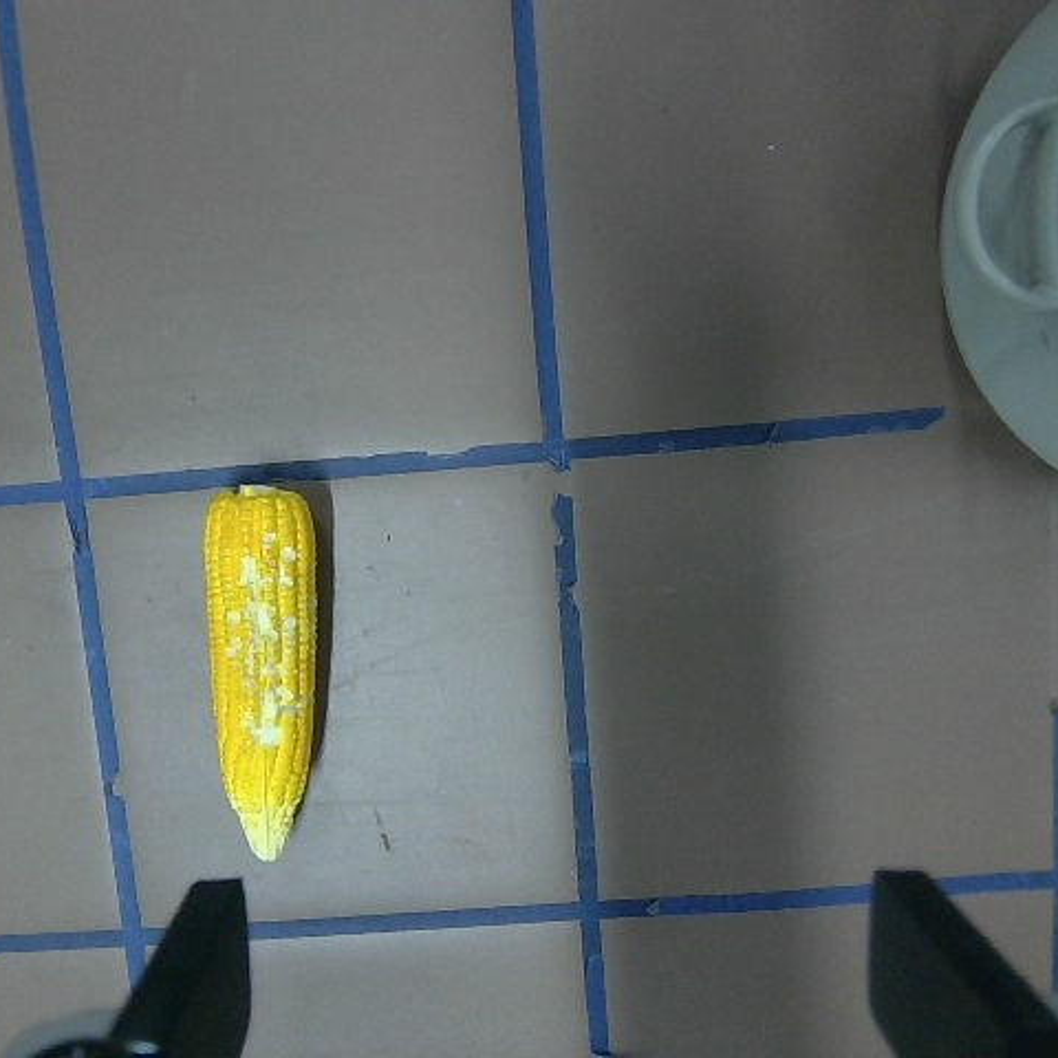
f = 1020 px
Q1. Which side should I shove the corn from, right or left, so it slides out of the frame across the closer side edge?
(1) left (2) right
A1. (2)

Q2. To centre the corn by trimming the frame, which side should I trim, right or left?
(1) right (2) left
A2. (1)

